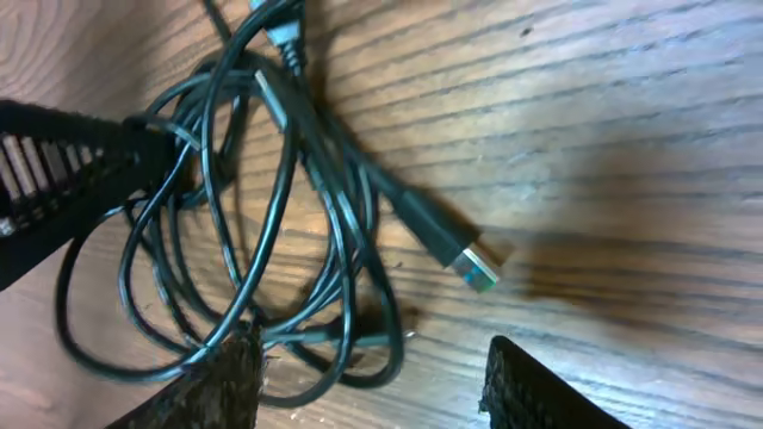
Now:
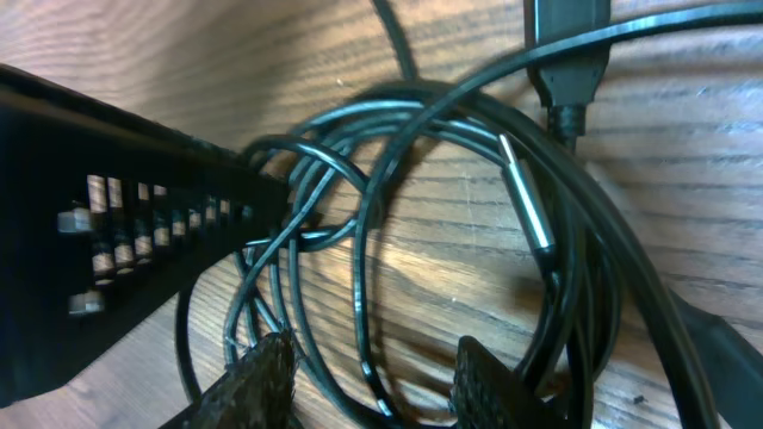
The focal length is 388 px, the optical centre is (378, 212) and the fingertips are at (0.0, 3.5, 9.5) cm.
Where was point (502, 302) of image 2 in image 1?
[312, 220]
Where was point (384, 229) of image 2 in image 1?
[235, 187]
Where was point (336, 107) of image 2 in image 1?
[176, 86]
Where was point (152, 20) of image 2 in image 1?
[47, 57]
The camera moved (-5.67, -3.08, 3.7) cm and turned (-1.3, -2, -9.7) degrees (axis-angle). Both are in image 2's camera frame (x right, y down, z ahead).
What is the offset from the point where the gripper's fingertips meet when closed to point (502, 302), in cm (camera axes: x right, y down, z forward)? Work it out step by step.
In image 1: (312, 220)
Lens distortion: small
With the camera's turn undone = (312, 220) rotated by (1.3, 2, 9.7) degrees = (326, 201)
Disparity in x = 326 - 502 = -176 px
Pixels from centre = 326 - 378 = -52 px
Depth = (focal length · move right - pixels from centre · move ahead) / disparity = (388 · (-5.67) - (-52) · 3.7) / (-176) = (-2199.96 - (-192.4)) / (-176) = -2007.56 / (-176) = 11.4 cm
Right of the camera = (x - centre x) · depth / focal length = (502 - 378) · 11.4 / 388 = 3.6 cm
Down from the camera = (y - centre y) · depth / focal length = (302 - 212) · 11.4 / 388 = 2.6 cm
From the fingertips = (right, down, depth) - fingertips = (3.6, 2.6, 11.4) - (0.0, 3.5, 9.5) = (3.6, -0.9, 1.9) cm
Would closing now pinch that exact spot? no
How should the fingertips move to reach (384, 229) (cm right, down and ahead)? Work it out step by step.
In image 1: (235, 187)
Lens distortion: small
With the camera's turn undone = (235, 187) rotated by (1.3, 2, 9.7) degrees = (257, 156)
Disparity in x = 257 - 384 = -127 px
Pixels from centre = 257 - 378 = -121 px
Depth = (focal length · move right - pixels from centre · move ahead) / disparity = (388 · (-5.67) - (-121) · 3.7) / (-127) = (-2199.96 - (-447.7)) / (-127) = -1752.26 / (-127) = 13.8 cm
Right of the camera = (x - centre x) · depth / focal length = (384 - 378) · 13.8 / 388 = 0.2 cm
Down from the camera = (y - centre y) · depth / focal length = (229 - 212) · 13.8 / 388 = 0.6 cm
From the fingertips = (right, down, depth) - fingertips = (0.2, 0.6, 13.8) - (0.0, 3.5, 9.5) = (0.2, -2.9, 4.3) cm
Would closing now pinch that exact spot? no
